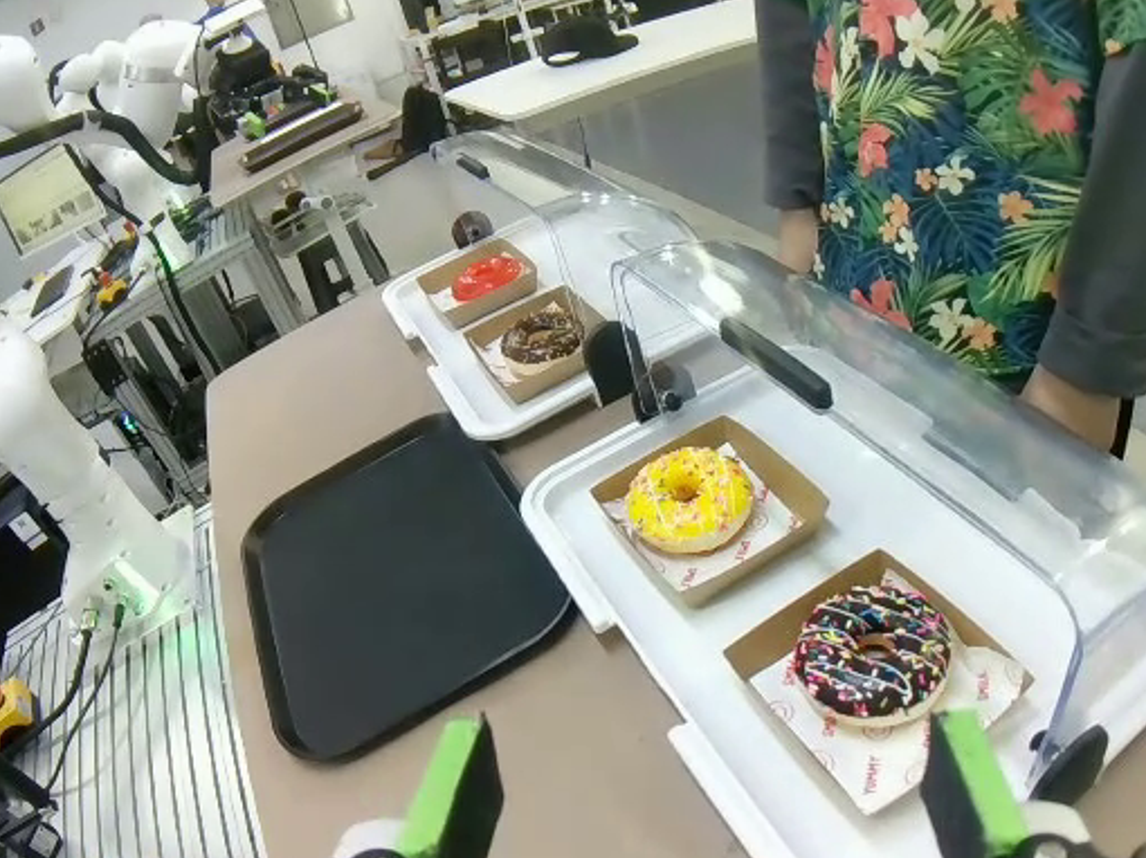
(1) If the robot shifts sideways to the camera's left, does it go toward or away from the donut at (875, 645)?
Solution: Away from
(2) Which way should the camera pan to push the donut out of the frame as quickly as possible: right or left?
Solution: Left
